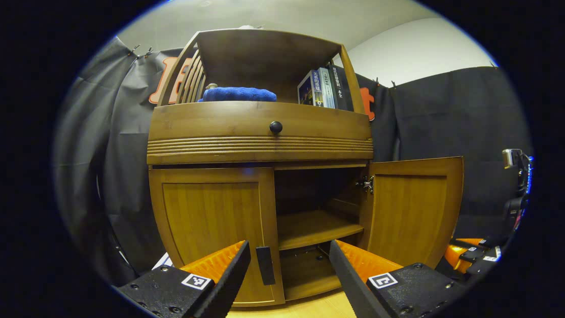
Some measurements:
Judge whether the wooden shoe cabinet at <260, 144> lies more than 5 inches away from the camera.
yes

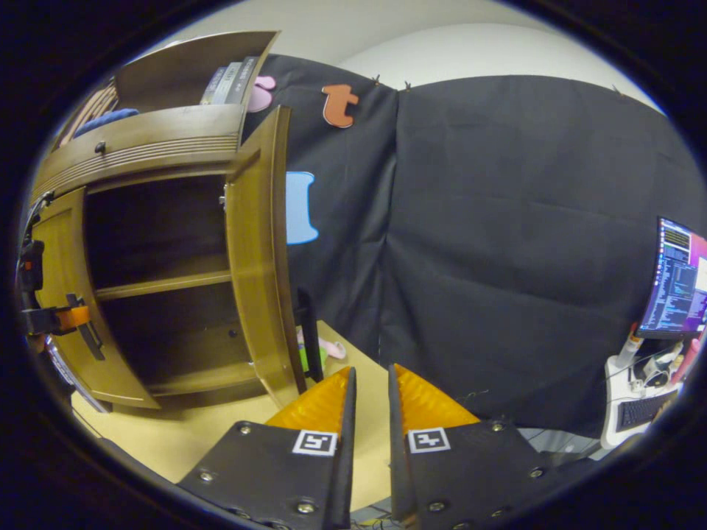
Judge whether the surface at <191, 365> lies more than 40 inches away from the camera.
no

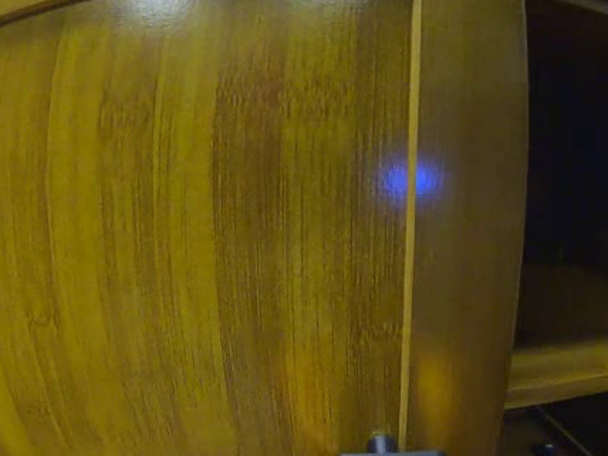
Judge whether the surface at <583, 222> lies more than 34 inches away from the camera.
no

